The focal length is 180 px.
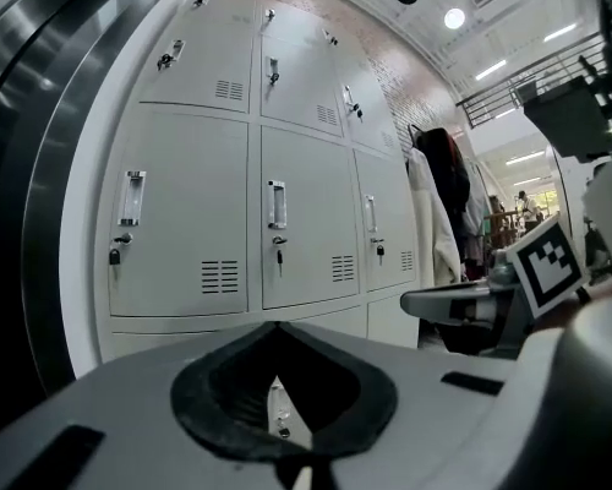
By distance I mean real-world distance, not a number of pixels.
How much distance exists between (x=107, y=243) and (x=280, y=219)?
1.121 ft

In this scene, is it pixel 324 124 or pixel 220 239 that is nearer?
pixel 220 239

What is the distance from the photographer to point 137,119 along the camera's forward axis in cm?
23.6

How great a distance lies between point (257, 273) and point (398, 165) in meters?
0.643

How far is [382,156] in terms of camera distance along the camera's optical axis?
60.0 centimetres

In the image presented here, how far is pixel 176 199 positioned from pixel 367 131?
0.627 m

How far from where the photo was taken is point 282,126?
406mm

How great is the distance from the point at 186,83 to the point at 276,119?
239mm

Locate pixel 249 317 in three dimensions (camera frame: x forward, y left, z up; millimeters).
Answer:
(336, 107, -144)

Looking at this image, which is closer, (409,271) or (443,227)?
(409,271)

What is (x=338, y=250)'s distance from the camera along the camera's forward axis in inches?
18.02

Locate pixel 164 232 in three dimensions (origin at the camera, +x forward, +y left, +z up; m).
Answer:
(0.268, 0.248, 0.021)

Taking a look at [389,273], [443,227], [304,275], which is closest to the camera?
[304,275]

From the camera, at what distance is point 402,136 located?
1.540 metres

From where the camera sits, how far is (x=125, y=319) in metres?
0.219

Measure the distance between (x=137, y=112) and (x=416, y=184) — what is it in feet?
4.335

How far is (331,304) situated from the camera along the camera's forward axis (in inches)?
17.11

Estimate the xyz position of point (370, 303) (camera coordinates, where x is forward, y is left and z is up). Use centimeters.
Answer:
(50.3, -18.1, -16.1)

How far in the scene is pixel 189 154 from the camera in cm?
29.4

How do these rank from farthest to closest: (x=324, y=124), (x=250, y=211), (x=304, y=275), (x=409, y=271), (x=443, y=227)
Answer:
(x=443, y=227) > (x=409, y=271) > (x=324, y=124) > (x=304, y=275) > (x=250, y=211)

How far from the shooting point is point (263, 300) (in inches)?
13.92

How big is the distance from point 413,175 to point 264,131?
1049mm

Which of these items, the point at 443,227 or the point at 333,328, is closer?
the point at 333,328
